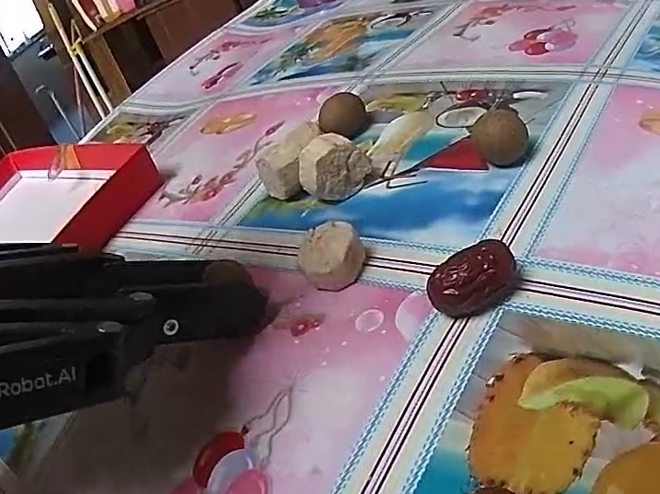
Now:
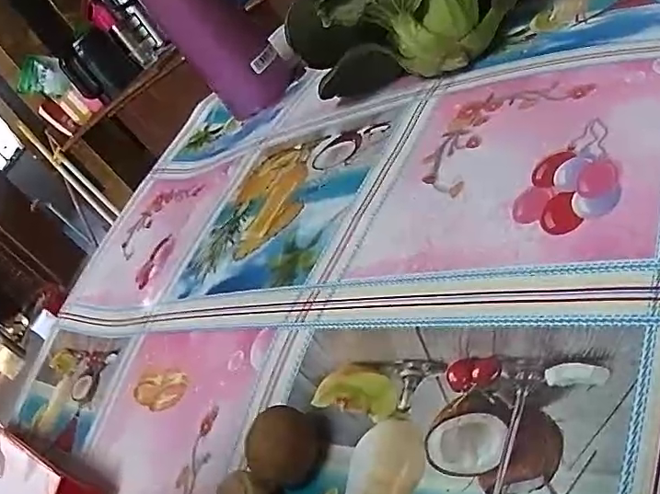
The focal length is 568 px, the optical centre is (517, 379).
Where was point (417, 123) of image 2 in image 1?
[453, 12]
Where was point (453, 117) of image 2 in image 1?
[478, 11]
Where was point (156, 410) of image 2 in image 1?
[223, 133]
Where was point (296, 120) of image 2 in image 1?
[360, 6]
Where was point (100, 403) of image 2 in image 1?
[161, 143]
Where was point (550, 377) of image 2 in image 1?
[515, 97]
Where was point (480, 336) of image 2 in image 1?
[478, 85]
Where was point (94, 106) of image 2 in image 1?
[126, 6]
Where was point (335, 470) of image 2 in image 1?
[372, 132]
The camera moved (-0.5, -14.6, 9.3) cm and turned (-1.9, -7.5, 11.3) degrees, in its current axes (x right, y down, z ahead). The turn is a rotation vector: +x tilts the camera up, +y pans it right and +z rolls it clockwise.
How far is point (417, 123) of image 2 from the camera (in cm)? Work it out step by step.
Match in image 1: (453, 12)
Lens distortion: too large to triangulate
Depth by eye ≈ 26.2 cm
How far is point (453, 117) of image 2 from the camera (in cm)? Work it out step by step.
Match in image 1: (478, 11)
Lens distortion: too large to triangulate
Depth by eye ≈ 25.2 cm
